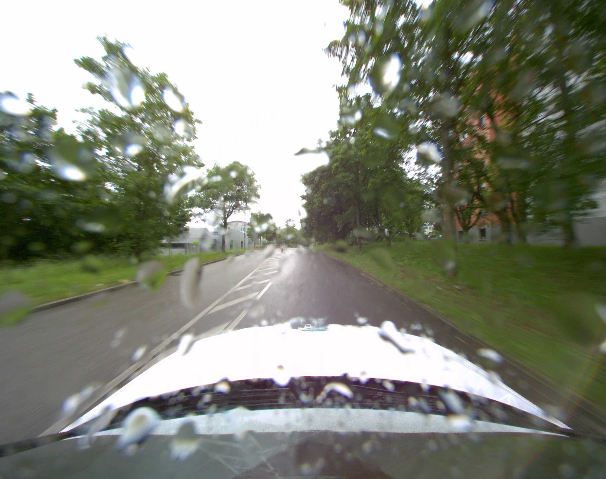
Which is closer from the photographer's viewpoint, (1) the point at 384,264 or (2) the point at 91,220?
(1) the point at 384,264

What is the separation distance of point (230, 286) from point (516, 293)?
730 centimetres

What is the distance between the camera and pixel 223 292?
6.43m

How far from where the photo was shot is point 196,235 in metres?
52.3

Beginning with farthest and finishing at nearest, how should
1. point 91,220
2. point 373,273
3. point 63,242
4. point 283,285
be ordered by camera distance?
point 63,242 → point 91,220 → point 373,273 → point 283,285

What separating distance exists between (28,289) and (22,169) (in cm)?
1171

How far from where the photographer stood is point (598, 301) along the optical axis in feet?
13.0

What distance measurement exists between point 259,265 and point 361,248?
8577 mm

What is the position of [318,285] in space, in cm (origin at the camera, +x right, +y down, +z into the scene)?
(35, 151, 726)

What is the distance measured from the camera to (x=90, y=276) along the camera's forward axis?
843cm

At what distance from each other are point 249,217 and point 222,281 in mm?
50948

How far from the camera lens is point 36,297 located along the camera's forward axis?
18.4 ft

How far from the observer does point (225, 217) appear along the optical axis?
78.9 feet

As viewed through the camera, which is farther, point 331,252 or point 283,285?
point 331,252

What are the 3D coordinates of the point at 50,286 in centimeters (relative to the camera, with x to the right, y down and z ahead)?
(-736, 137, 649)

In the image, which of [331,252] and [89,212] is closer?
[89,212]

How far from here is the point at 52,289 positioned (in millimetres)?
6192

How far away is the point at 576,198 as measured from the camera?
3.86m

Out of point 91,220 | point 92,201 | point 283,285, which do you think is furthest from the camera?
point 92,201

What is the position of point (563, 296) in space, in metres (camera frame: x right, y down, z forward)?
(4.84, 1.09, 4.28)

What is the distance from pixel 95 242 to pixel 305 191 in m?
25.2

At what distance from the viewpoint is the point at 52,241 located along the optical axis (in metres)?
19.5

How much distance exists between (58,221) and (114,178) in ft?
34.9
